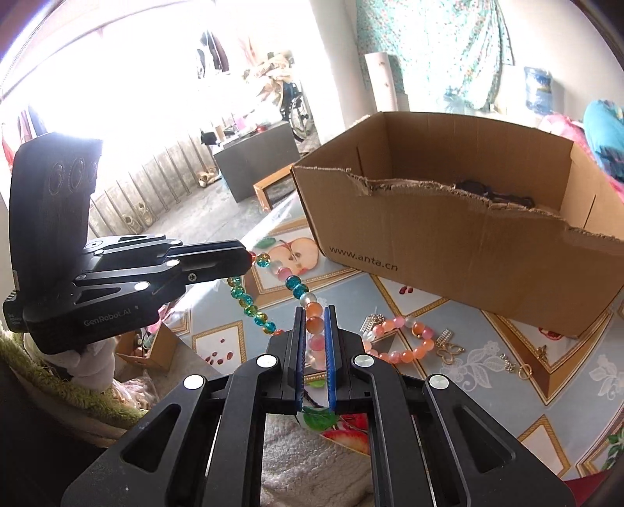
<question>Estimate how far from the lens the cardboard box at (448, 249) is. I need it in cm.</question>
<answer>approx. 14.4cm</answer>
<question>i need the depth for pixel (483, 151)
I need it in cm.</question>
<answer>approx. 25.9cm</answer>
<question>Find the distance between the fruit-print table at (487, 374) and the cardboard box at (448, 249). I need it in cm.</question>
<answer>approx. 9.4cm</answer>
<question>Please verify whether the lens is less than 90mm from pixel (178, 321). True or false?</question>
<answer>false</answer>
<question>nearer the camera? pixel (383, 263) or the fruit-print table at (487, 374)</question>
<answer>the fruit-print table at (487, 374)</answer>
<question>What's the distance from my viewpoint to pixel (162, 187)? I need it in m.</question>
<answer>approx. 1.944m</answer>
